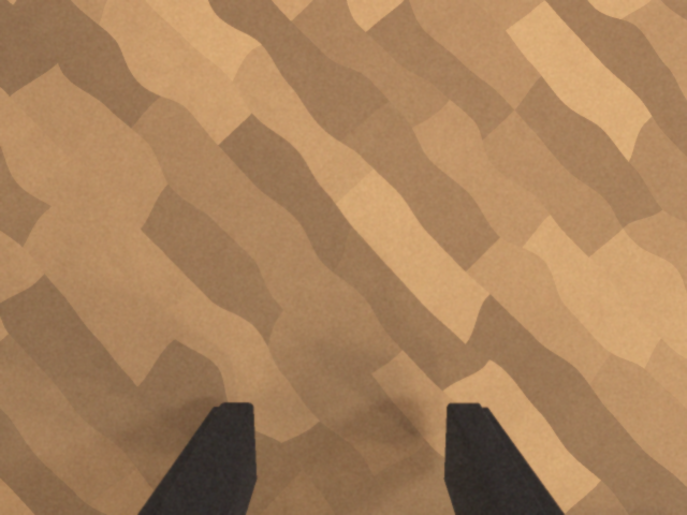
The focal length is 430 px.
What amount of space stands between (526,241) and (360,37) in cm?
8.6

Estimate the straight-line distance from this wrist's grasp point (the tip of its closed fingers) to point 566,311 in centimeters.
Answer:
8.0

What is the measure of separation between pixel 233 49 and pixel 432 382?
12.2 cm

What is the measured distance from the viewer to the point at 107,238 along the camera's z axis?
13.2 centimetres

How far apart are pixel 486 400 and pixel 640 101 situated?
112mm

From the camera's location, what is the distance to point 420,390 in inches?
5.29

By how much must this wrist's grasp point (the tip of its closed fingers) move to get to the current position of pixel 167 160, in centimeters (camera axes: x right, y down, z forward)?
(-5.6, -8.1, 1.5)

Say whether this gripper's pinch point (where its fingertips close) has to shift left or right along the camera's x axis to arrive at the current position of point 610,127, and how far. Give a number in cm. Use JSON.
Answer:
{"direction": "right", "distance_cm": 8.7}

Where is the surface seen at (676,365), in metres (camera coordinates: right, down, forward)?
(0.107, 0.035, 0.140)

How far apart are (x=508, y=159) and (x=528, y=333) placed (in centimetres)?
5.6

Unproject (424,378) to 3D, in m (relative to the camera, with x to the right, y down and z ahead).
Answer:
(0.025, 0.037, 0.135)

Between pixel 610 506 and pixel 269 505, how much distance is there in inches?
4.15

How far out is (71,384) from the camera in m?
0.128

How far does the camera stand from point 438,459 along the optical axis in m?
0.133

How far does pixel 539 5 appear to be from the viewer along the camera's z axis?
5.73 inches

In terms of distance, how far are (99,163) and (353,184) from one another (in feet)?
0.258

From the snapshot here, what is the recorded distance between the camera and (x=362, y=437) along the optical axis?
0.434 ft

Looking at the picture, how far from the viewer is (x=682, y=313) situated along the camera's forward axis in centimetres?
14.1

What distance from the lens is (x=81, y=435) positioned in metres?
0.127

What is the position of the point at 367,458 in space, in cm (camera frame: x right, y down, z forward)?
(0.7, 6.1, 13.2)

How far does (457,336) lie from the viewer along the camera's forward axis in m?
0.136
